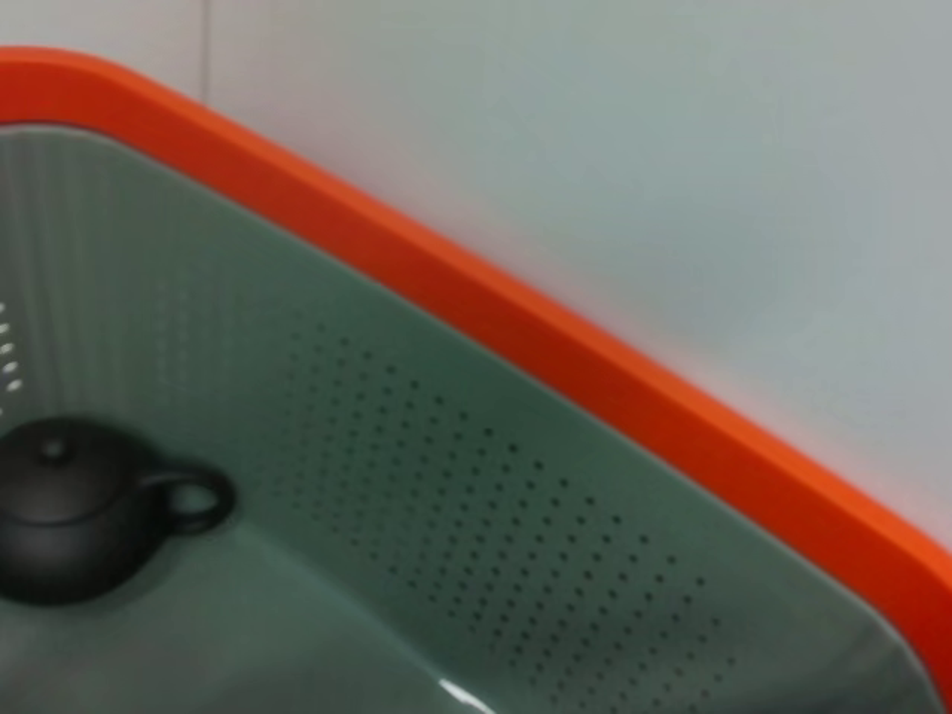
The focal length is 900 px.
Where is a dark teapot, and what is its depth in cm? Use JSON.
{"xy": [87, 505], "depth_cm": 33.7}
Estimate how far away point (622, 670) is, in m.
0.311
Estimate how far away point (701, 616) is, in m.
0.279
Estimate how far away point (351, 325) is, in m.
0.296
